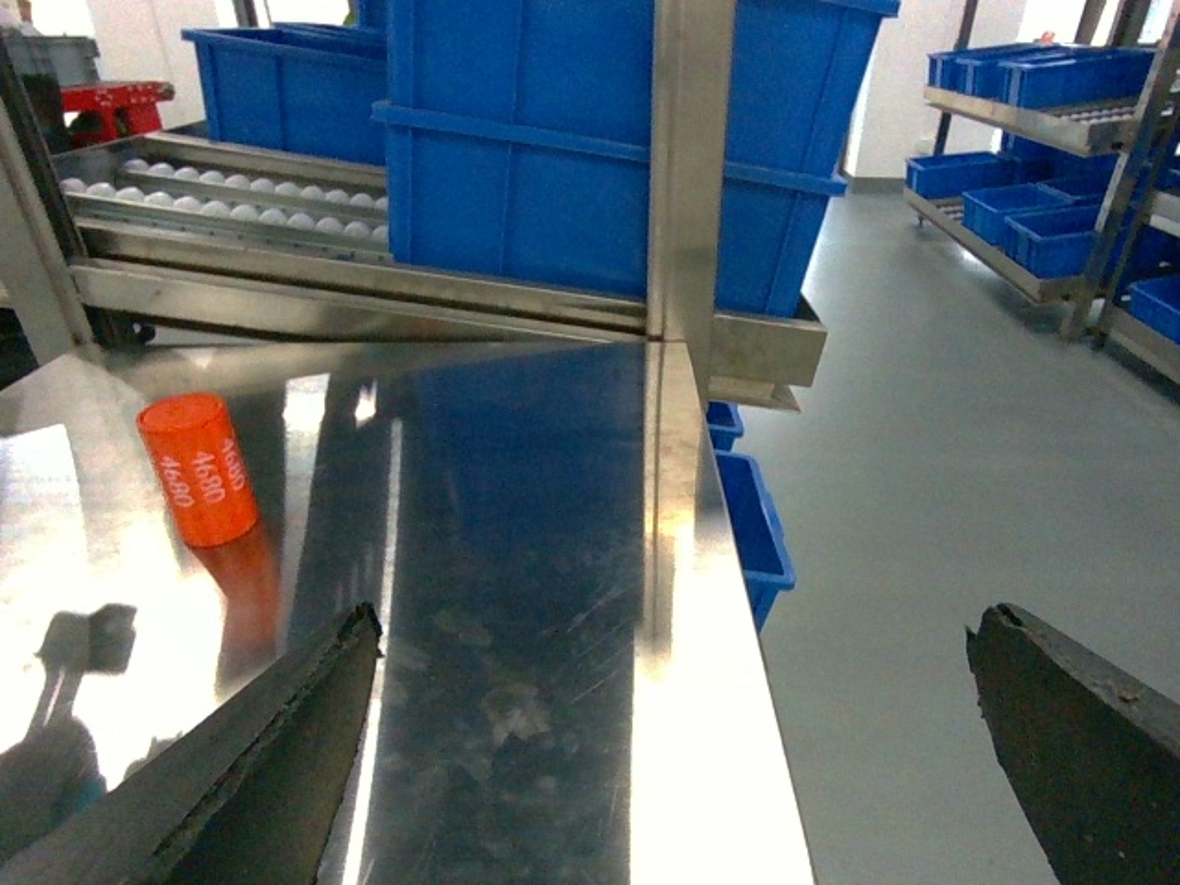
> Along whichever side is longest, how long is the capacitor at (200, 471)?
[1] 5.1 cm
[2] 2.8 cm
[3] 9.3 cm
[3] 9.3 cm
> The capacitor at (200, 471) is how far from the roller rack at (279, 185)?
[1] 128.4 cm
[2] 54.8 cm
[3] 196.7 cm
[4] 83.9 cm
[4] 83.9 cm
